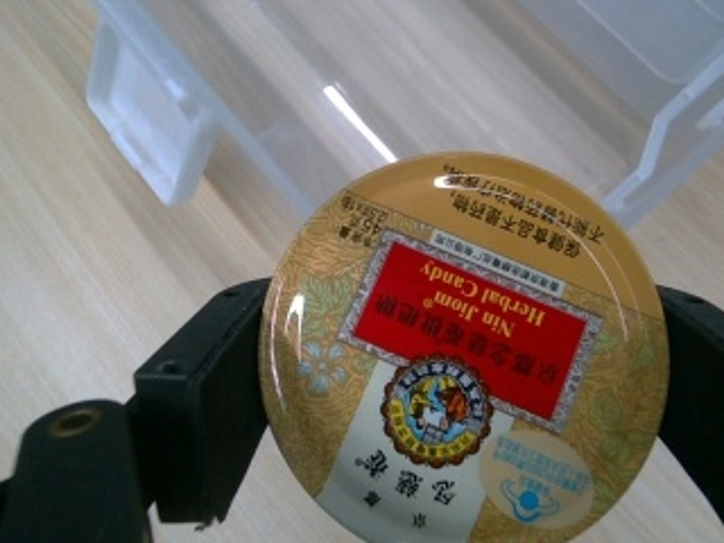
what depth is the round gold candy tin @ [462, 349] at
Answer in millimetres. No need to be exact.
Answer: Roughly 77 millimeters
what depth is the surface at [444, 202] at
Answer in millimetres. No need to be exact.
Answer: Roughly 80 millimeters
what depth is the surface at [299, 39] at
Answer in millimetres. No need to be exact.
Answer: Roughly 298 millimeters
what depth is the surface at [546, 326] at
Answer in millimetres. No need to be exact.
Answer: Roughly 76 millimeters
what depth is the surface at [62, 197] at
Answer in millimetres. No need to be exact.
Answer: Roughly 271 millimeters
